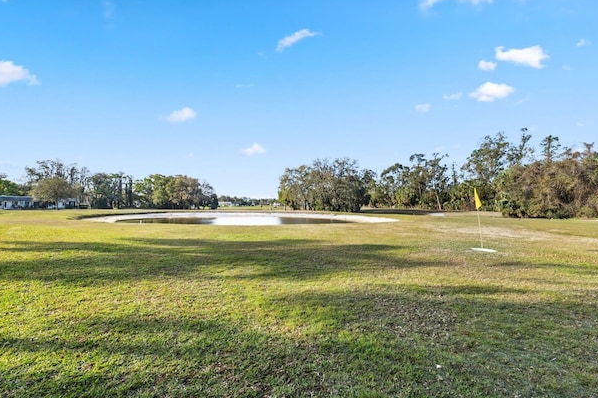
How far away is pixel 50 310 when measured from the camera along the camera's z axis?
11.2 feet

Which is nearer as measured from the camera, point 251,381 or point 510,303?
point 251,381

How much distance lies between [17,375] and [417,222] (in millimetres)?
19226

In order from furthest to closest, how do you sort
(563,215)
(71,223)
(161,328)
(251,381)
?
(563,215)
(71,223)
(161,328)
(251,381)

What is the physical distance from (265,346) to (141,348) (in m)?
1.06

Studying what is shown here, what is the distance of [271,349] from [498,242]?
9.72m

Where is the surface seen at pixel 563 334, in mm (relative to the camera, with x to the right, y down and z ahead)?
(2585, 1327, 2966)

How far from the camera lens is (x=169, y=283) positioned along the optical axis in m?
4.65

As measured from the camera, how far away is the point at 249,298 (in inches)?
155

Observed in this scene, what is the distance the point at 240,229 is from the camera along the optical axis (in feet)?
44.4

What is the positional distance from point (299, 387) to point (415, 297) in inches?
99.3

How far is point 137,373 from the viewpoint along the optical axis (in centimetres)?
222

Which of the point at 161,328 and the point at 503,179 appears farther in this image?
the point at 503,179

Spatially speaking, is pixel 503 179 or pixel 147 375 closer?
pixel 147 375

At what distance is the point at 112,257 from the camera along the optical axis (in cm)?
657

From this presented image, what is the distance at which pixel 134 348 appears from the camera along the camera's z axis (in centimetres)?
258

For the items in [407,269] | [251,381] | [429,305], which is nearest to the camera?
[251,381]

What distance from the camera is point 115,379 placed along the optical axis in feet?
7.02

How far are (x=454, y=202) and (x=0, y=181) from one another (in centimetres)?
8104

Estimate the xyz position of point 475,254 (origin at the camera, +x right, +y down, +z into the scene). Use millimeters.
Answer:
(4328, 1368, 7464)

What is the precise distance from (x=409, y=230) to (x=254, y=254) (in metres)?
8.93

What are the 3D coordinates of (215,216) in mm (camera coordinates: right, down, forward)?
(-7841, 1671, 28580)

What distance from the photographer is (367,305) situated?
3.73 metres
